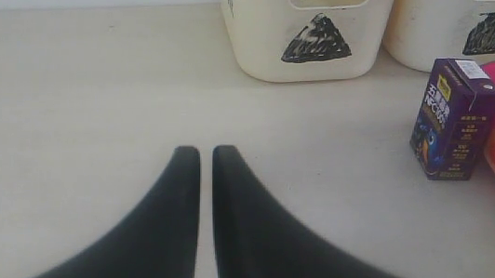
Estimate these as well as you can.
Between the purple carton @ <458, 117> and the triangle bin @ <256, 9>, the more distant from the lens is the triangle bin.
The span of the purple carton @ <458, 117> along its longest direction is 3.9 in.
